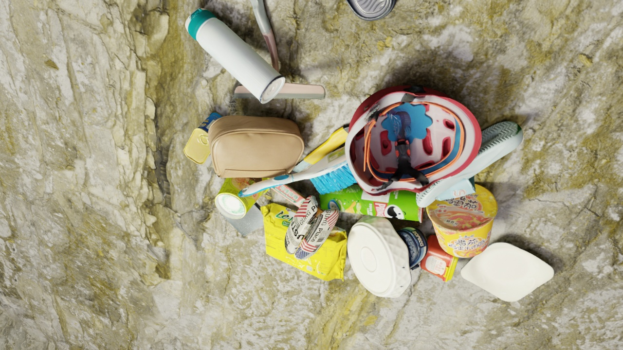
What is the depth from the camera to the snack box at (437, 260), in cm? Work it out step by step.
Edge pixels: (427, 241), (458, 259)
True span across the line of sight ≈ 8.5 cm
Apparent span = √((458 − 427)² + (259 − 241)²) = 36 px
Focal length ≈ 450 px
Depth = focal length × true span ÷ apparent span = 450 × 8.5 ÷ 36 = 106.2 cm
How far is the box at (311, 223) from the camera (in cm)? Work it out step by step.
Edge pixels: (317, 202), (287, 252)
True span across the line of sight ≈ 13.5 cm
Apparent span = √((317 − 287)² + (252 − 202)²) = 58 px
Depth = focal length × true span ÷ apparent span = 450 × 13.5 ÷ 58 = 104.7 cm
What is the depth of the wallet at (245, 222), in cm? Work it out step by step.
Edge pixels: (227, 221), (260, 207)
True span across the line of sight ≈ 9.8 cm
Apparent span = √((260 − 227)² + (221 − 207)²) = 36 px
Depth = focal length × true span ÷ apparent span = 450 × 9.8 ÷ 36 = 122.5 cm
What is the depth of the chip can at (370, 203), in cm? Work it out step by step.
Edge pixels: (319, 196), (423, 209)
True span across the line of sight ≈ 23.9 cm
Apparent span = √((423 − 319)² + (209 − 196)²) = 105 px
Depth = focal length × true span ÷ apparent span = 450 × 23.9 ÷ 105 = 102.4 cm
